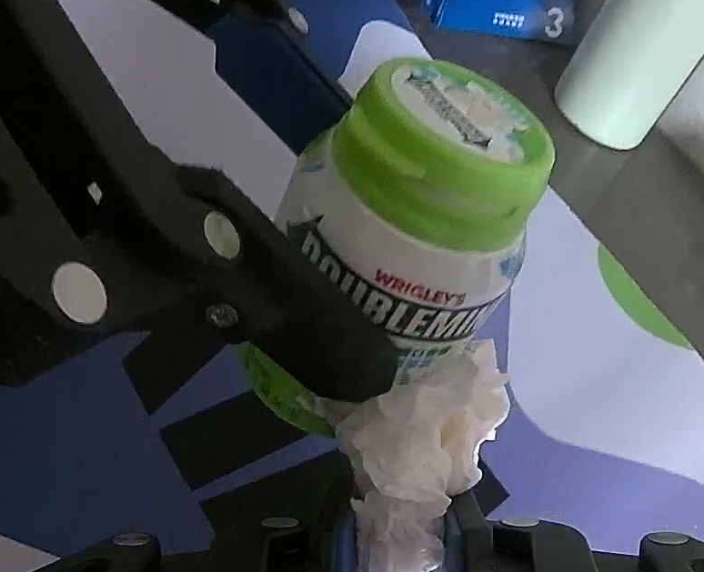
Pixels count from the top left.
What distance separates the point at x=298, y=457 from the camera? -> 0.197 m
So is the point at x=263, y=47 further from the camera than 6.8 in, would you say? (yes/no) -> No
